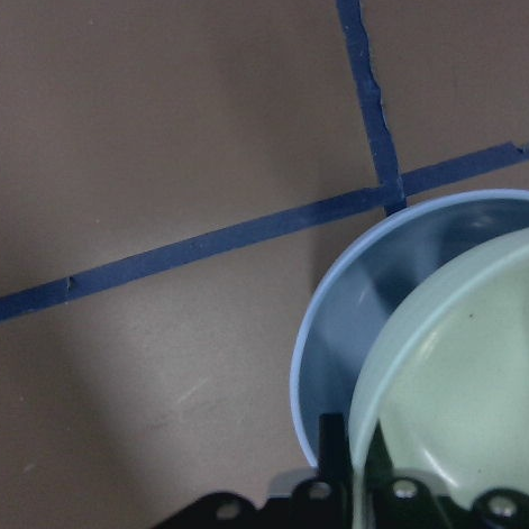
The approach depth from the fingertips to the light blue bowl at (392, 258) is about 0.060m.
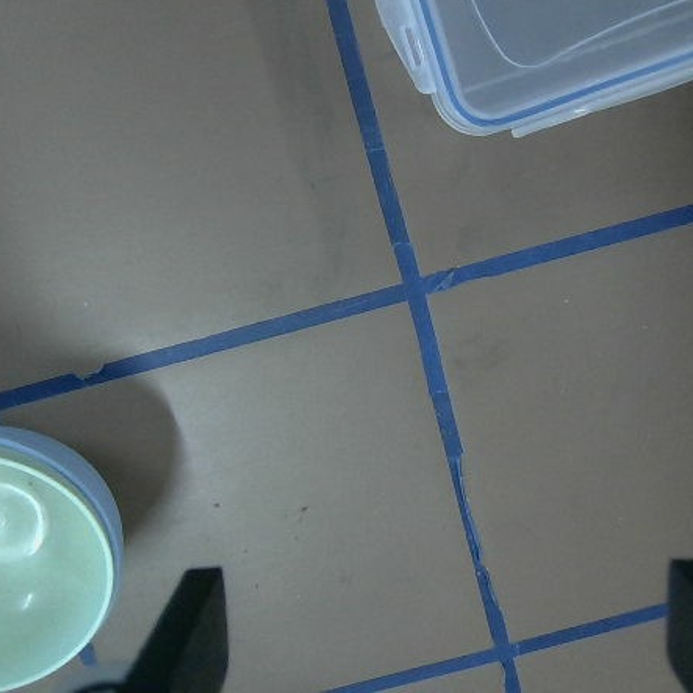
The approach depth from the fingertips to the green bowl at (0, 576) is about 0.237m.
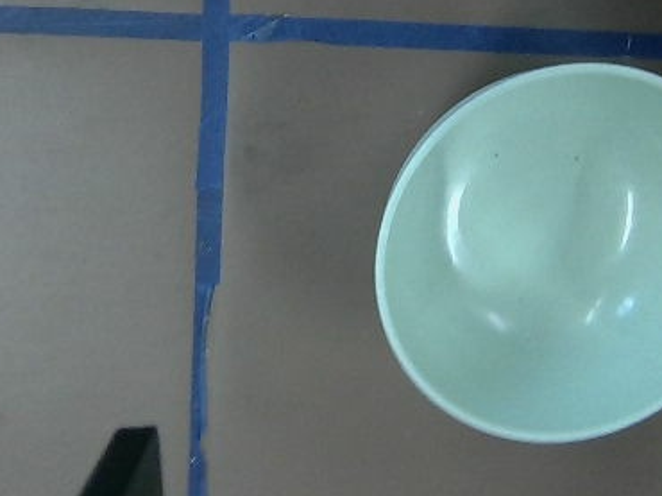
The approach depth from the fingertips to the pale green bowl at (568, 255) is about 0.179m.
